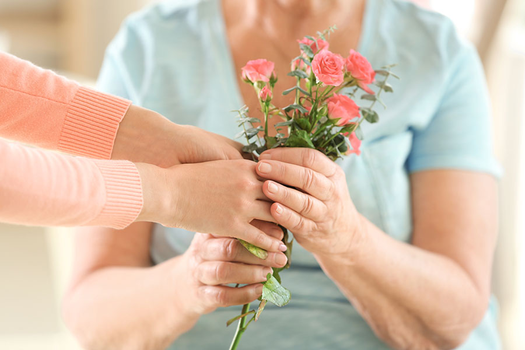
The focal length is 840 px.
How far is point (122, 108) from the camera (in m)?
0.940
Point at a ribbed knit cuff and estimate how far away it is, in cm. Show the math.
Position in the image: (92, 123)
Endpoints: (74, 154), (109, 94)
Apparent size = √((109 - 74)² + (154 - 94)²) = 69 px
Real size ≈ 7.5 cm
Depth = focal length × real size / apparent size = 840 × 7.5 / 69 = 91.3 cm
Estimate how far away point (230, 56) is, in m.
1.241
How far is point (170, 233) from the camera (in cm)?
119.5
